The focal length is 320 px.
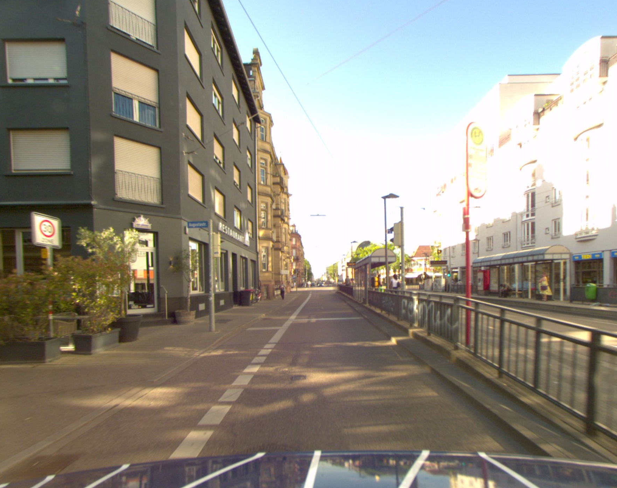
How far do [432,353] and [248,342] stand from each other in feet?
17.5

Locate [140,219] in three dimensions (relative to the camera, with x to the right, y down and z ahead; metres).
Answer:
(-5.99, -0.80, 11.86)

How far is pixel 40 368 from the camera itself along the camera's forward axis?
20.0 ft

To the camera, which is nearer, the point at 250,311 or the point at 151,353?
the point at 151,353

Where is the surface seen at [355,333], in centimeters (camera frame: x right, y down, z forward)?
(146, 280, 959)

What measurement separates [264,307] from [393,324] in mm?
12743

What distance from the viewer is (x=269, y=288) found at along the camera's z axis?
2881cm

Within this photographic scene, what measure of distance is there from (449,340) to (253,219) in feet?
74.0

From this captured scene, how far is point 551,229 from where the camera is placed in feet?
90.5

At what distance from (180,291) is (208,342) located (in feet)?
12.4

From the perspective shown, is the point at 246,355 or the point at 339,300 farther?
the point at 339,300

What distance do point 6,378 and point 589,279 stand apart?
124 ft

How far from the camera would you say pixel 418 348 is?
6.88 m

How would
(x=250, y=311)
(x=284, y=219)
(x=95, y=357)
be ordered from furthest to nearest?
(x=284, y=219) → (x=250, y=311) → (x=95, y=357)

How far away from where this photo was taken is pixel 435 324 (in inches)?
253

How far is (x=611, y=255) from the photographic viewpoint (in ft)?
70.8

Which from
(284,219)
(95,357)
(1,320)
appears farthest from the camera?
(284,219)

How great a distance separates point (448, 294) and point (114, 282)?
83.4 feet

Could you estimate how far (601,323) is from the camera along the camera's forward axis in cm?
1084

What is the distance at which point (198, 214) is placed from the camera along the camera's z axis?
14337mm

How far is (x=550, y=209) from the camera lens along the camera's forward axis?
2784 cm

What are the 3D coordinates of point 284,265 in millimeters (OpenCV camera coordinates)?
(-3180, 2980, 42097)

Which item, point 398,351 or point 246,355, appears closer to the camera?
point 398,351
